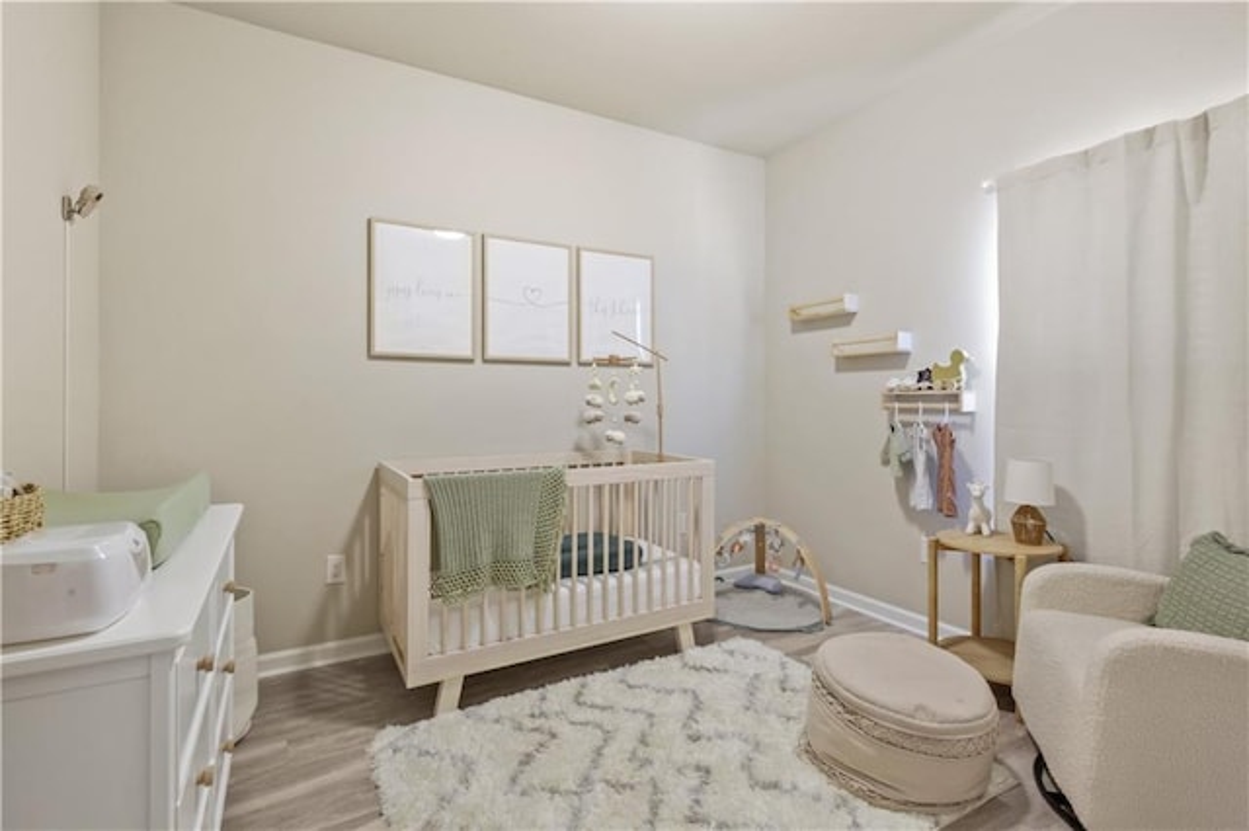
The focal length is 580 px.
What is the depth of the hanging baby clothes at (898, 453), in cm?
266.6
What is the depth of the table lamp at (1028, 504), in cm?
204.3
